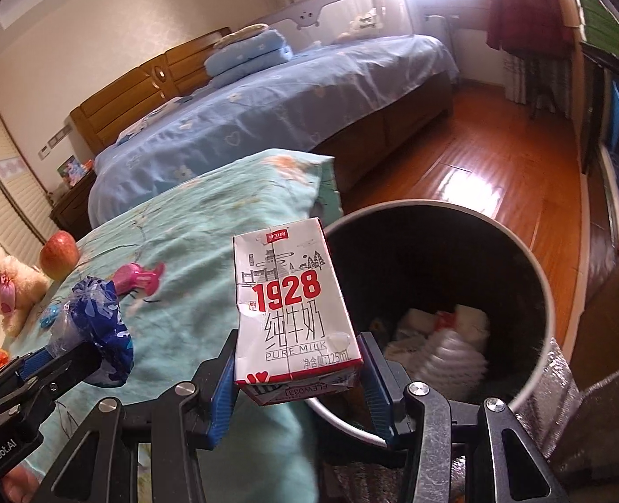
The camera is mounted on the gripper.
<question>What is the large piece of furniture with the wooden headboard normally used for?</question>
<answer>Sleeping.</answer>
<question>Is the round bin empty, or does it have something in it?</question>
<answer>The bin has some things in the bottom of it.</answer>
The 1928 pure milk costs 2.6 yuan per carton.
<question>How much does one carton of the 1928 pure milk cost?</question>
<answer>One carton costs 2.6 yuan.</answer>
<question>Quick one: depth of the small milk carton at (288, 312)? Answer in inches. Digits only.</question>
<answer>4.2</answer>
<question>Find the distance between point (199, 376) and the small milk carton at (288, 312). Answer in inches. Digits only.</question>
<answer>1.7</answer>
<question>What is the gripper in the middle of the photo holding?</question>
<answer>It is holding a small white and red milk carton.</answer>
